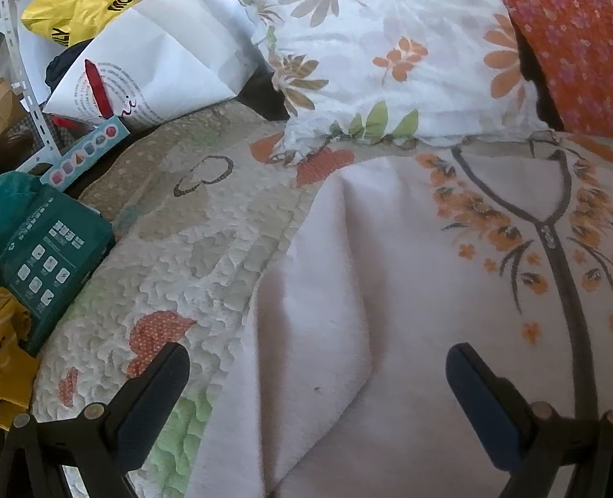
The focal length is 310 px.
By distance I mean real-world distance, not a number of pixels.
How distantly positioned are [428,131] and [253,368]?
374 mm

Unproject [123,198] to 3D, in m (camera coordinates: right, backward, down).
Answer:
(-0.320, -0.458, -0.089)

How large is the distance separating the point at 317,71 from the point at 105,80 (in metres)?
0.421

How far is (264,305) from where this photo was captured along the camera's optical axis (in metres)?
0.246

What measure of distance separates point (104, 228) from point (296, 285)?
32.0 centimetres

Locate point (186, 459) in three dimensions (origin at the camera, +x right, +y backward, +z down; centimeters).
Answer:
(-8.8, -16.9, 15.1)

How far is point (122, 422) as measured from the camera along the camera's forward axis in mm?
59

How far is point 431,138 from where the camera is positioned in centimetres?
38.7

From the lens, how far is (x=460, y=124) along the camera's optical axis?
36.4 cm

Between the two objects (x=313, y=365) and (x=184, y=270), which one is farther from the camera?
(x=184, y=270)

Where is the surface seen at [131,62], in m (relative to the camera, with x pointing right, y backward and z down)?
(-0.350, -0.448, -0.372)

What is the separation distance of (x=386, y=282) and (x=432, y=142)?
244 mm

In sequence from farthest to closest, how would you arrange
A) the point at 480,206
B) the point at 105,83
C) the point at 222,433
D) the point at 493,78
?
the point at 105,83 → the point at 493,78 → the point at 480,206 → the point at 222,433

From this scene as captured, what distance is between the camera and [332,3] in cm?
36.0

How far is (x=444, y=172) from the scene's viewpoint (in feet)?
1.108

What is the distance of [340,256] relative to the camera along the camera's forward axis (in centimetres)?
26.9

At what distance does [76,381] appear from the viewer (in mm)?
231

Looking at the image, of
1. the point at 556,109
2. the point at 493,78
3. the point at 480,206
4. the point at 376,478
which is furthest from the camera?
the point at 556,109

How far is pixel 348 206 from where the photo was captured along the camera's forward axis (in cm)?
34.0

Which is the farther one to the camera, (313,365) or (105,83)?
(105,83)

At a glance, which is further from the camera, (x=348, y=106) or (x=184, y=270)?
(x=348, y=106)

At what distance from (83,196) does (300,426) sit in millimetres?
511

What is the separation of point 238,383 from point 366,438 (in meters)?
0.095
